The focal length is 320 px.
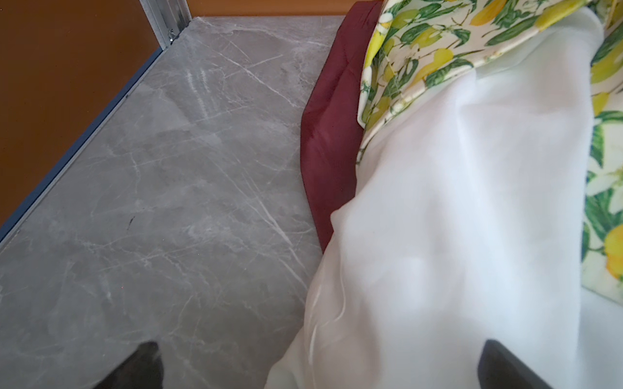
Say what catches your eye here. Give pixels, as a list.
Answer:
- white cloth (446,240)

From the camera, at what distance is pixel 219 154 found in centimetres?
25.0

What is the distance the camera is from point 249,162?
242 mm

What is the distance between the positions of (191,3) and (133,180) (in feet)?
1.016

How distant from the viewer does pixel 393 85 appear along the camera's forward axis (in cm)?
18.3

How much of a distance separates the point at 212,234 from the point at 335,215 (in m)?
0.093

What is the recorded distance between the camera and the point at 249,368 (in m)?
0.160

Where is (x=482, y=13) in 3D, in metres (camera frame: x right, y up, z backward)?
(0.102, 0.100, -0.183)

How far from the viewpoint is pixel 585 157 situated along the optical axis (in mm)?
105

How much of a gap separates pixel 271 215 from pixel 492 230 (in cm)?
13.0

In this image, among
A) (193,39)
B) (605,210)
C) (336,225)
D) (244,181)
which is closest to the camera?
(605,210)

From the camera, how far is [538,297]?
0.374 ft

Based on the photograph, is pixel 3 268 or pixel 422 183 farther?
pixel 3 268

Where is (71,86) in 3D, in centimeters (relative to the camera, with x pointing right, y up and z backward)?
(-24.2, 10.3, -33.2)

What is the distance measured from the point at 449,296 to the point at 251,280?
0.353 ft

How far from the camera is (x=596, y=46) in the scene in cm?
13.6

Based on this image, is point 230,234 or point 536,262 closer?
point 536,262

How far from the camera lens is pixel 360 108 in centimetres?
22.4
